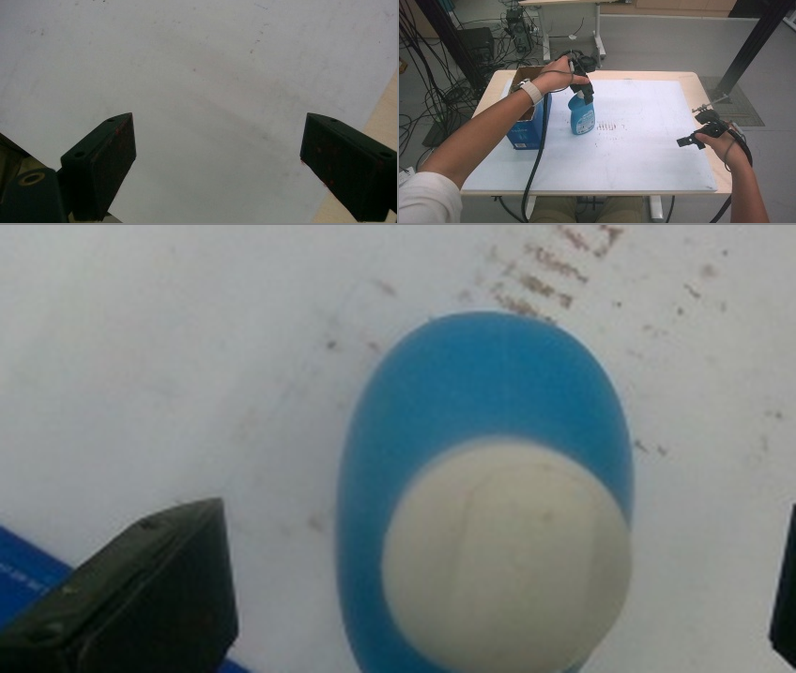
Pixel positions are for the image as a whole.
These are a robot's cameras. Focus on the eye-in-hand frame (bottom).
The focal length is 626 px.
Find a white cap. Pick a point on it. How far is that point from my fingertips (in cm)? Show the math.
Where the fingertips would meet: pixel (493, 528), depth: about 11.4 cm
White cap: pixel (489, 519), depth: about 7.3 cm
Forward = object depth - fingertip depth = 7.3 - 11.4 = -4.1 cm
Right of the fingertips: about -0.4 cm
Down from the fingertips: about -0.4 cm
Straight-line distance = sqrt(forward^2 + right^2 + down^2) = sqrt((-4.1)^2 + (-0.4)^2 + (-0.4)^2) = 4.1 cm
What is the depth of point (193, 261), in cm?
25.2
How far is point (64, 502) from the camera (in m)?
0.267
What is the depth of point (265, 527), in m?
0.274
